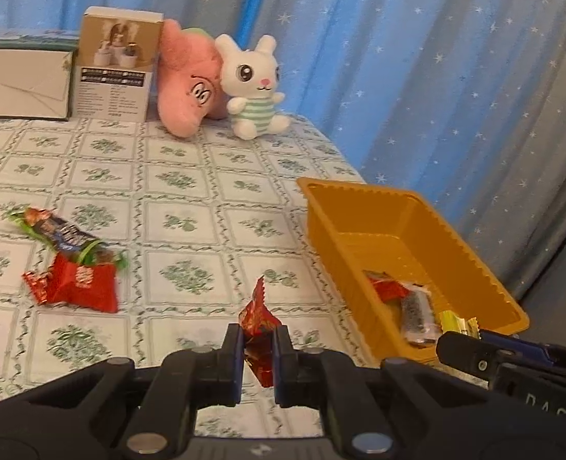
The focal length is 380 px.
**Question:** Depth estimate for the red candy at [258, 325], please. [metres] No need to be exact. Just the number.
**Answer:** 0.15

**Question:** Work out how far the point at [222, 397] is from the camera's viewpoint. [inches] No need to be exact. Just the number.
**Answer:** 4

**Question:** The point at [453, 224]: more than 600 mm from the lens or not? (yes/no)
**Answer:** yes

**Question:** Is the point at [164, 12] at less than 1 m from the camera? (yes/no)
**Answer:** yes

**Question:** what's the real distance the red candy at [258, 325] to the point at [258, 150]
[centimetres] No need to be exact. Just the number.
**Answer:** 54

